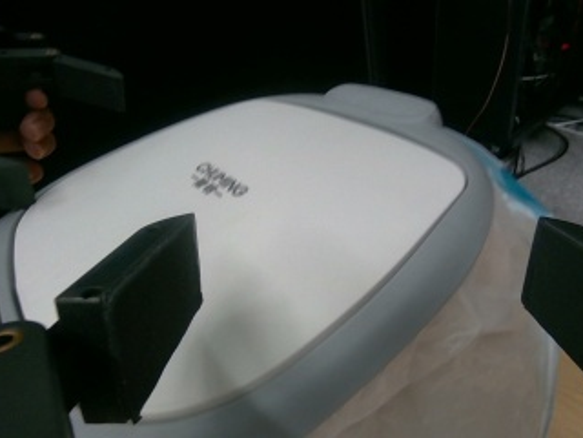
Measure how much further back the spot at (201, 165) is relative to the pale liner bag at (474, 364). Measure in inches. 2.0 inches
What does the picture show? A close view of a bin-like container with a white and grey lid, seen between dark gripper fingers.
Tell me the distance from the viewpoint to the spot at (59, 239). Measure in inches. 6.1 inches
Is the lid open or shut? Shut
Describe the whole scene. A container with a white lid, grey rim and small dark printed logo fills most of the view, with a pale, see-through body below. Dark gripper jaws reach in from the left and right edges, and someone's fingertips show beside another dark device at the upper left. The background is mostly black, with some cables and grey floor at the right.
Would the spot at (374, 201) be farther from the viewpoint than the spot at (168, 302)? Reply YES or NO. YES
